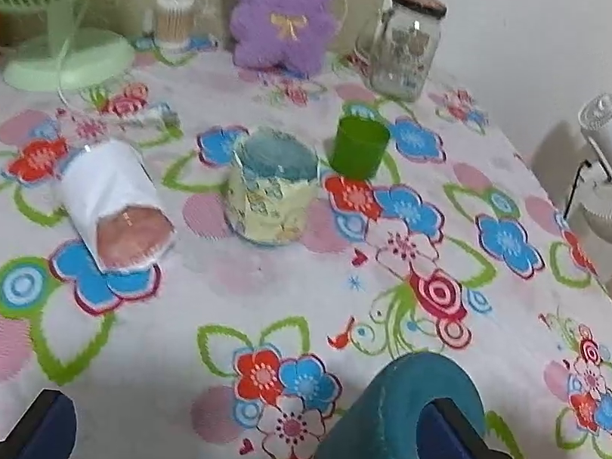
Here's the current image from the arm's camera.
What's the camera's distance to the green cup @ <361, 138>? 0.431m.
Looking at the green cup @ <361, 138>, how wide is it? 0.047m.
